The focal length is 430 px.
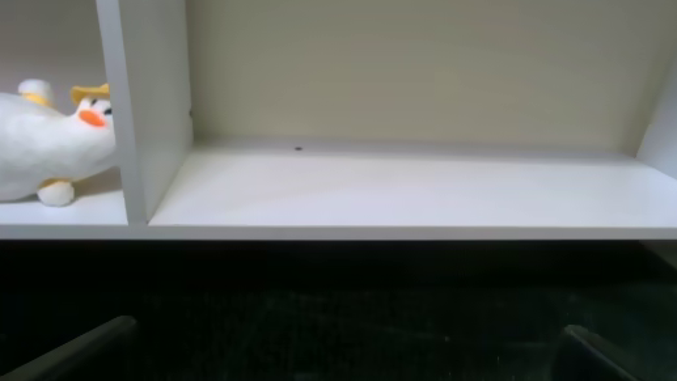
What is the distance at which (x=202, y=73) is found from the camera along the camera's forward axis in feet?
1.459

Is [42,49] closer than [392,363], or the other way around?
[392,363]

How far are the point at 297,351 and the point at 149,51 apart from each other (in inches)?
9.52

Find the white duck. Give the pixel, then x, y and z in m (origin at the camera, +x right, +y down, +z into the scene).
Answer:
(22,147), at (-0.215, -0.029, 0.296)

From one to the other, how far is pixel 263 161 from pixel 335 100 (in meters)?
0.109

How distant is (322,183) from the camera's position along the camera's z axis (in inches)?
15.03

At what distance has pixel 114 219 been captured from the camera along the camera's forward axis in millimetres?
303

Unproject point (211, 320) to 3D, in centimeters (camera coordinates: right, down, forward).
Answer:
(-10.3, 10.5, 34.9)

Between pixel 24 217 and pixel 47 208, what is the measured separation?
0.015 m

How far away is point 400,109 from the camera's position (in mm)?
478

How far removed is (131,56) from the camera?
0.267m

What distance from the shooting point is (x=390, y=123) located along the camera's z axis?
19.06 inches

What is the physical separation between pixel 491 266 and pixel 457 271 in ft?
0.134

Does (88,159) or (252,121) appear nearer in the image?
(88,159)

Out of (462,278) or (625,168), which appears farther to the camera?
(625,168)

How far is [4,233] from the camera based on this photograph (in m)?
0.295

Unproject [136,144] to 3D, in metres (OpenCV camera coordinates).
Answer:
(-0.130, -0.030, 0.280)

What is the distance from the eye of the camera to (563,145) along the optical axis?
1.682 ft
